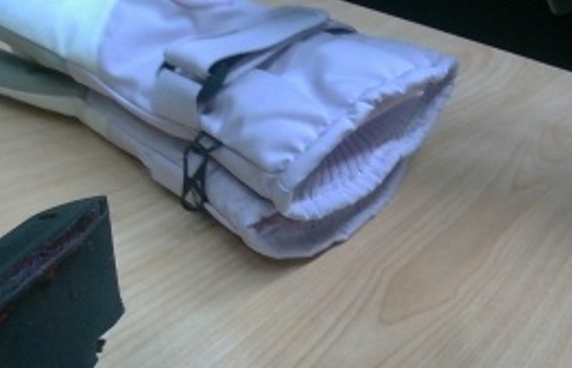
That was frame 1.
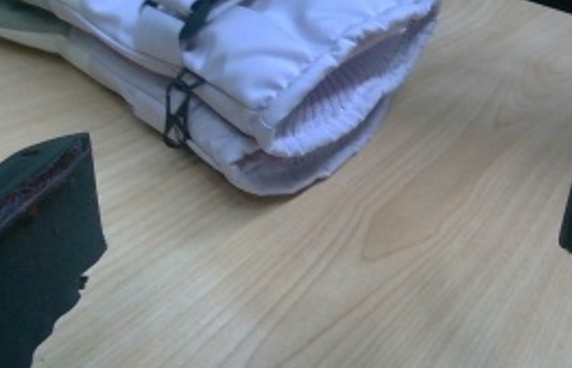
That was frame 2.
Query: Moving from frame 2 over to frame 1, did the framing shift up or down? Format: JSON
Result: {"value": "up"}
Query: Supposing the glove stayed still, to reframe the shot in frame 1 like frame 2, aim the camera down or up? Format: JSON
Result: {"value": "down"}
